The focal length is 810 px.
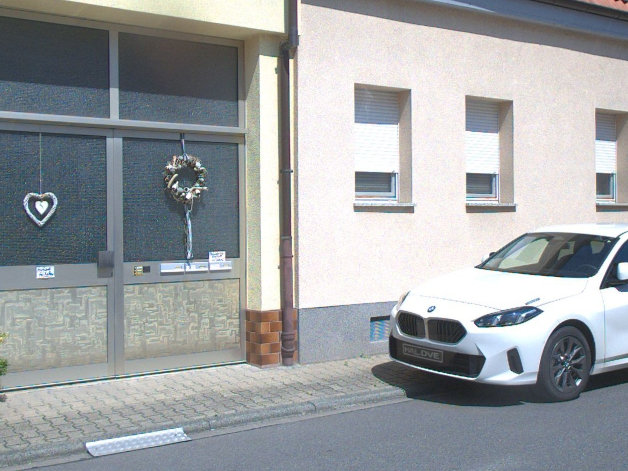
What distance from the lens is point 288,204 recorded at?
8440 mm

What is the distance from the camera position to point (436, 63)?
9.63 m

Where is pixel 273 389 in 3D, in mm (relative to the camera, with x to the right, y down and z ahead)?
(-415, 1480, 8274)

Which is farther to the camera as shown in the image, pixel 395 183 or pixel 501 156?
pixel 501 156

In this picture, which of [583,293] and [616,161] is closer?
[583,293]

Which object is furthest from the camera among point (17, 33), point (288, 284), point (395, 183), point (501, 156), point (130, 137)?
point (501, 156)

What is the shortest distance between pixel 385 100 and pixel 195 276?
306 cm

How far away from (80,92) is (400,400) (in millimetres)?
4011

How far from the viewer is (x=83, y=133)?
25.0 ft

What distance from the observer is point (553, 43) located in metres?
10.8

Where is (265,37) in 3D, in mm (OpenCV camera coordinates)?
(-503, -1960, 8388)

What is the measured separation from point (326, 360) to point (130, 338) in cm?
207

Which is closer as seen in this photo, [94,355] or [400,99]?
[94,355]

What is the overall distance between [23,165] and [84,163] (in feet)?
1.77

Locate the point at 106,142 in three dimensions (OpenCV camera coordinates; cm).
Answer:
(-197, -84, 772)

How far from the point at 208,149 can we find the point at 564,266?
4.16 meters

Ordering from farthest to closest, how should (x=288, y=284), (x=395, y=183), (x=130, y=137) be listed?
(x=395, y=183), (x=288, y=284), (x=130, y=137)

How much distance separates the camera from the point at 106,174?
7764mm

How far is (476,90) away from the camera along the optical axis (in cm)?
999

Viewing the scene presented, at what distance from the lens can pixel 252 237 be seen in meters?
8.60

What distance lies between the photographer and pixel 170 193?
806 cm

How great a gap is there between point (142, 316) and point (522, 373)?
3613 mm

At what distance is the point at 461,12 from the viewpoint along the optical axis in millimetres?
9833
